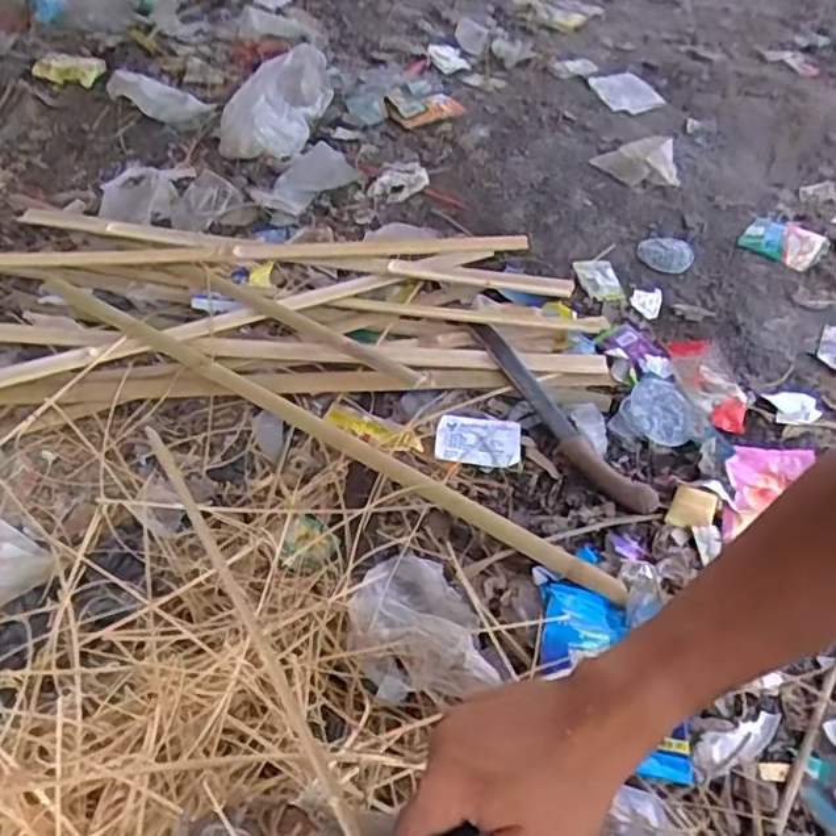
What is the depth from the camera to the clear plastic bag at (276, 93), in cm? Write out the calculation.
Opposite edges: (311, 44), (242, 159)
True size across the line of sight ≈ 25.3 cm
Size in the image = √((311 - 242)² + (159 - 44)²) = 134 px
Focal length ≈ 740 px
Depth = focal length · true size / size in the image = 740 · 25.3 / 134 = 139.7 cm
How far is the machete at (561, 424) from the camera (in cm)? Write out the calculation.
Opposite edges: (469, 326), (655, 512)
True size across the line of sight ≈ 34.5 cm
Size in the image = √((655 - 469)² + (512 - 326)²) = 263 px
Depth = focal length · true size / size in the image = 740 · 34.5 / 263 = 97.1 cm
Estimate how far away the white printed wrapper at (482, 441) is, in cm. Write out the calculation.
Opposite edges: (434, 438), (521, 446)
True size across the line of sight ≈ 11.3 cm
Size in the image = √((521 - 434)² + (446 - 438)²) = 87 px
Depth = focal length · true size / size in the image = 740 · 11.3 / 87 = 96.1 cm
